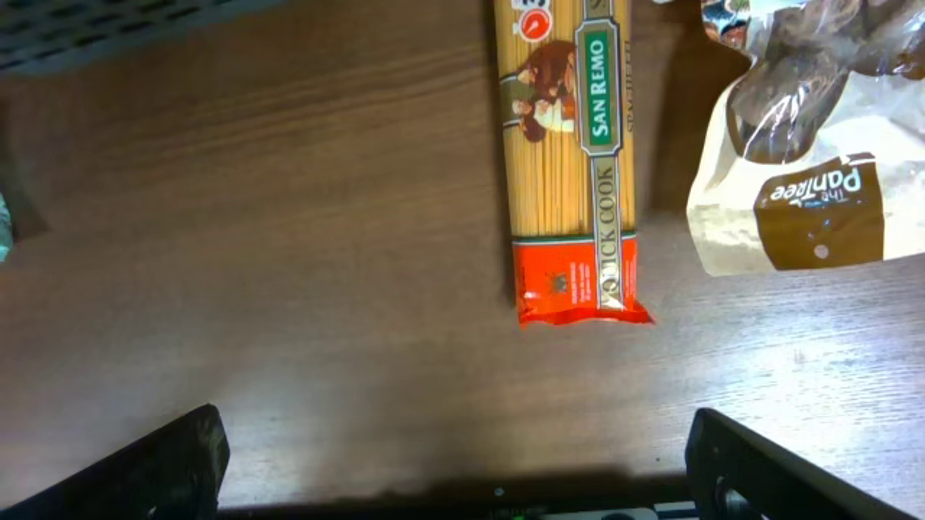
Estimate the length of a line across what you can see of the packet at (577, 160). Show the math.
True size ~ 7.9 cm
Edge pixels: (507, 165), (632, 157)
Size in pixels = sqrt((632 - 507)**2 + (165 - 157)**2) = 125 px
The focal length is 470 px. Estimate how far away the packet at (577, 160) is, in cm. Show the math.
Depth = focal length * true size / size in pixels = 470 * 7.9 / 125 = 29.7 cm
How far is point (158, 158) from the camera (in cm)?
38.6
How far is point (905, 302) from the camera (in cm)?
30.5
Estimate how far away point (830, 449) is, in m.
0.328
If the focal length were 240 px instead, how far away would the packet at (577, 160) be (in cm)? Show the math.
Depth = focal length * true size / size in pixels = 240 * 7.9 / 125 = 15.2 cm
